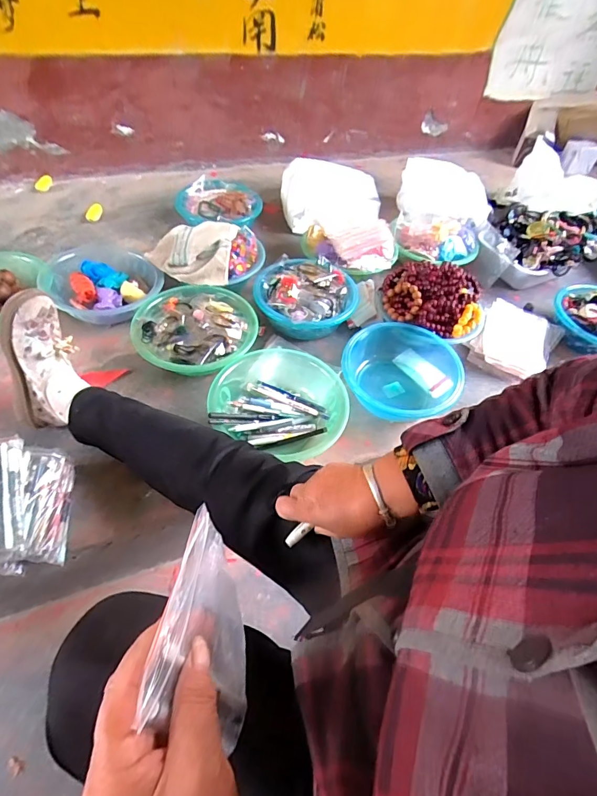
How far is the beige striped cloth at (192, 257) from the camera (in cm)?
92.6
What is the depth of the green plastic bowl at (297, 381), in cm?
76.4
